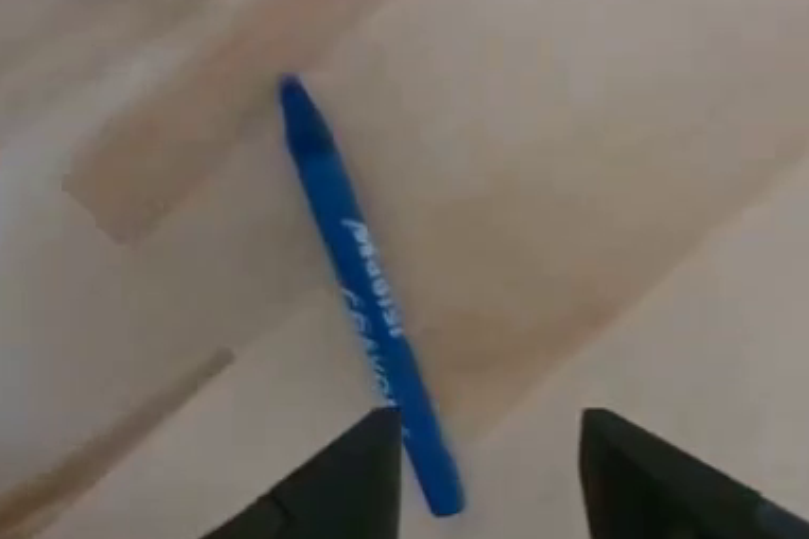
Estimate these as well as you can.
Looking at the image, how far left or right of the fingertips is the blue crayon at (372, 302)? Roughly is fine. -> left: 2 centimeters
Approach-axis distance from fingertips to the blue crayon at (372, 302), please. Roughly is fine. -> 3 centimeters
